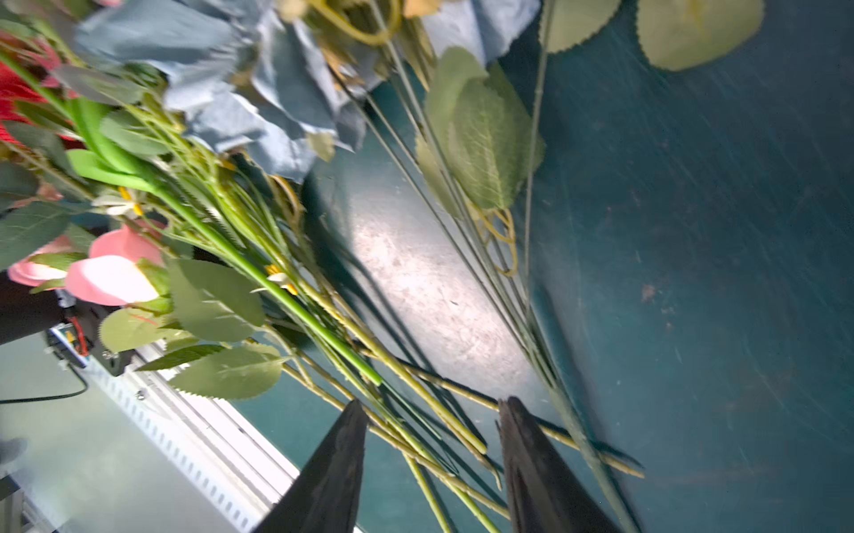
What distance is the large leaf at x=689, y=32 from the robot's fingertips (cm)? Close to 17.0 cm.
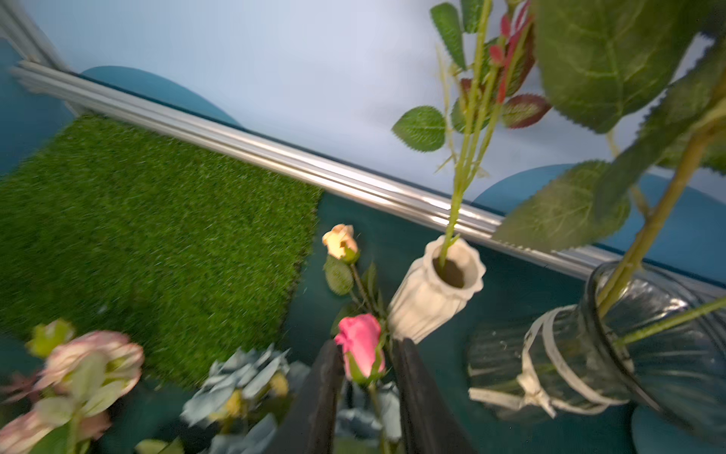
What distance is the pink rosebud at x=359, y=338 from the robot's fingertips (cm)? Close to 17.9 cm.
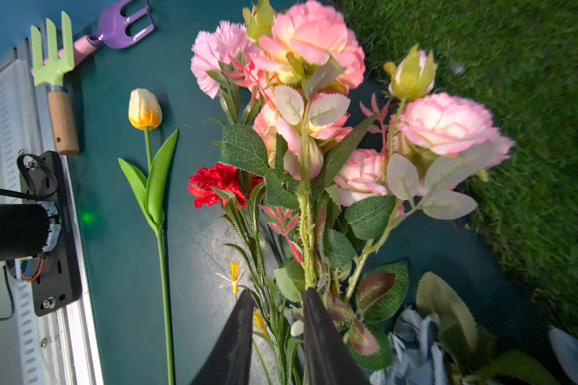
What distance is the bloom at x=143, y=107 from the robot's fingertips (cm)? Close to 25.1 cm.
